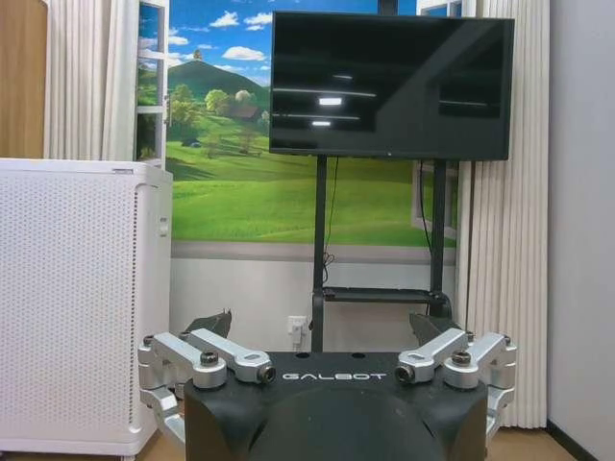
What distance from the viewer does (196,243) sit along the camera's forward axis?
1.76m

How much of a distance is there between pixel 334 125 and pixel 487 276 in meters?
0.90

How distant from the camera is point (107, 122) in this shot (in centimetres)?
159.9

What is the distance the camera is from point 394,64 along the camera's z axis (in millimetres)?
1460

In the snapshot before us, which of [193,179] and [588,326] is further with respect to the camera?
[193,179]

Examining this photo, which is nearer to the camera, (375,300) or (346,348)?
(375,300)

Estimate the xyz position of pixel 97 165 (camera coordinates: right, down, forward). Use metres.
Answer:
(-0.678, -0.227, 1.233)

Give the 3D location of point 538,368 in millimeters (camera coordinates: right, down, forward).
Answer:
(993, 566, 1567)

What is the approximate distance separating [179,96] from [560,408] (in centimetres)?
212.8

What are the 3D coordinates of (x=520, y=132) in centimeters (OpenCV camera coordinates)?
(90.8, -42.7, 155.4)

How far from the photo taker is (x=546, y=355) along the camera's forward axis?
1.57 meters

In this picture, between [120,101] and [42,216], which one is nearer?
[42,216]

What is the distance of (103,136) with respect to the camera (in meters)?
1.60

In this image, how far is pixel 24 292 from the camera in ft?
4.09

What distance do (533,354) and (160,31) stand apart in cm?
219.7

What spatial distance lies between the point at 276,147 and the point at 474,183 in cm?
85.0

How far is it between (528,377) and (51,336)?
184.1 centimetres

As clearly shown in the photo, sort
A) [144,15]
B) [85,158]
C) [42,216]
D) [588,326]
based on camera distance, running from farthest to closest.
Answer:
[144,15]
[85,158]
[588,326]
[42,216]

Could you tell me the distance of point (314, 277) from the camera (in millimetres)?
1607

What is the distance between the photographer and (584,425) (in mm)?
1387

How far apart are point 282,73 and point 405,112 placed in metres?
0.51

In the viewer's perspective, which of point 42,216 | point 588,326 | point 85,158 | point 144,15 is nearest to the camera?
point 42,216

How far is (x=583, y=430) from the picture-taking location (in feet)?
4.57
